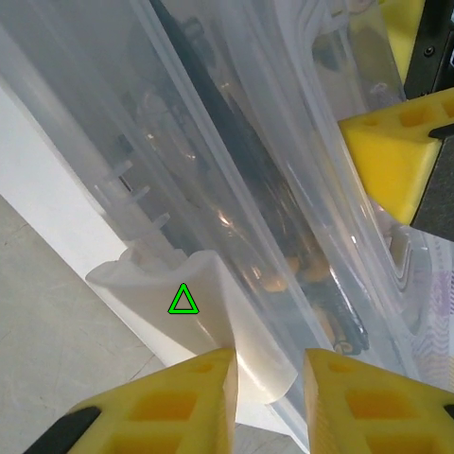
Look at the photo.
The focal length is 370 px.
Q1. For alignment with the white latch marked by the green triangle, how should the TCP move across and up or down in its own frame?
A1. left 2.0 centimetres, up 2.0 centimetres

